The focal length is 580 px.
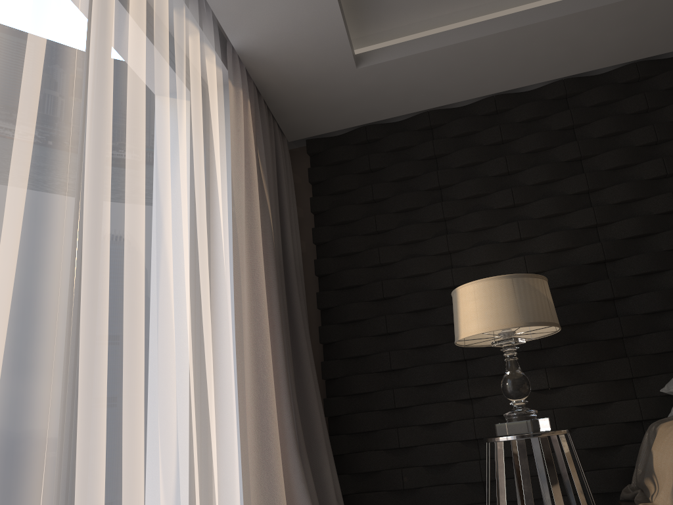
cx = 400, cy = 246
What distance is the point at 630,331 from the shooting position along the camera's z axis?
2.86 meters

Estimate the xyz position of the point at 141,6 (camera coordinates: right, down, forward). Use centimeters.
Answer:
(-82, -76, 184)

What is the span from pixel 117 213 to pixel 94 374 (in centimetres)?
47

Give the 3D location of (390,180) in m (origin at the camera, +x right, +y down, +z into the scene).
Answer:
(-0.06, -0.39, 3.44)

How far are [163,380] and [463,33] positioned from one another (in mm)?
2186

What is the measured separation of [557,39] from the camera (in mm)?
2987

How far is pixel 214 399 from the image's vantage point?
2.16 meters

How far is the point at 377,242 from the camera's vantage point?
3.38 metres

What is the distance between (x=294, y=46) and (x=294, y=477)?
1978 mm

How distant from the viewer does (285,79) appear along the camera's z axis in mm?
3060

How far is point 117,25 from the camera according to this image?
1.74 meters

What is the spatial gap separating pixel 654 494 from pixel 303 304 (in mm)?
1940

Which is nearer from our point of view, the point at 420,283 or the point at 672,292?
the point at 672,292

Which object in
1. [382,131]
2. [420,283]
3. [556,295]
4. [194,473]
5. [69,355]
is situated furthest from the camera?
[382,131]

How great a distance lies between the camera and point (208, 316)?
208cm

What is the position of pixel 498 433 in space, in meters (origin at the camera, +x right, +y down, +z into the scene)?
(0.41, 0.77, 2.39)

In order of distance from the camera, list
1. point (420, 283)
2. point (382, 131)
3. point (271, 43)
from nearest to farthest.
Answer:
point (271, 43) → point (420, 283) → point (382, 131)

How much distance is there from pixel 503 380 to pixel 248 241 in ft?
4.21

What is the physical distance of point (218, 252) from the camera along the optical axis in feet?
7.54

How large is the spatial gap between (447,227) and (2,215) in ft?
7.91

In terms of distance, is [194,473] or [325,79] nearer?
[194,473]

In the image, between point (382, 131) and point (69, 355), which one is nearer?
point (69, 355)

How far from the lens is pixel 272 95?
318 cm
